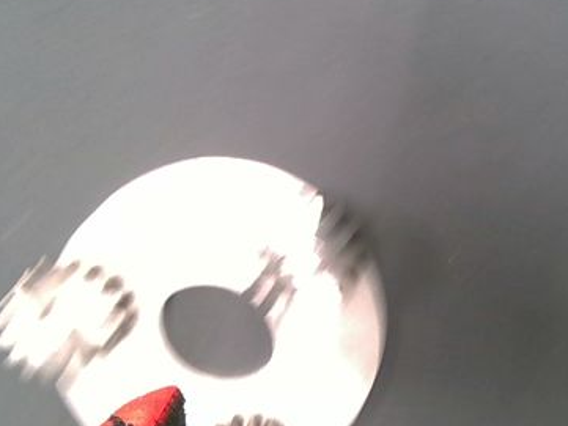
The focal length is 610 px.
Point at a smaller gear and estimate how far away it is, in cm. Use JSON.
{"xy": [66, 315], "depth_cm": 23.7}
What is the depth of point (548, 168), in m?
0.237
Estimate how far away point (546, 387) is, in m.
0.259
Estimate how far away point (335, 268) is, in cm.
24.0
